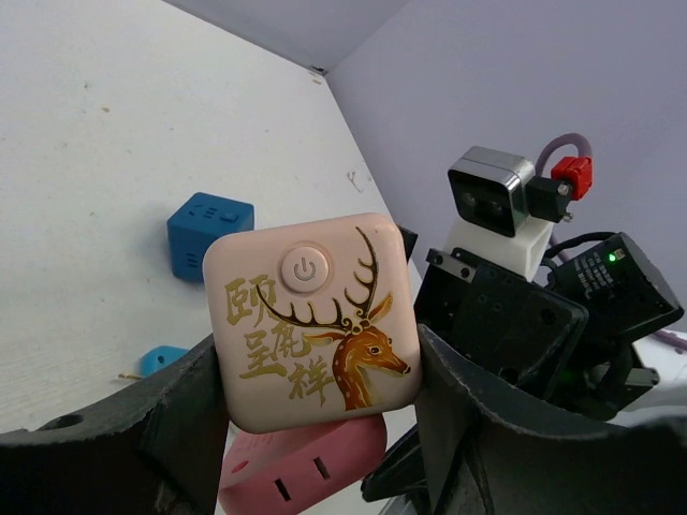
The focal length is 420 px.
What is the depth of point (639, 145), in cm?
67.6
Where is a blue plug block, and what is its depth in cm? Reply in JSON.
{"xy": [208, 217], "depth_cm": 36.4}
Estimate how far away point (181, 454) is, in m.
0.09
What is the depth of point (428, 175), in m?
0.86
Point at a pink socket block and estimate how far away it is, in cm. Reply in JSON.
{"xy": [280, 472], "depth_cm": 11.9}
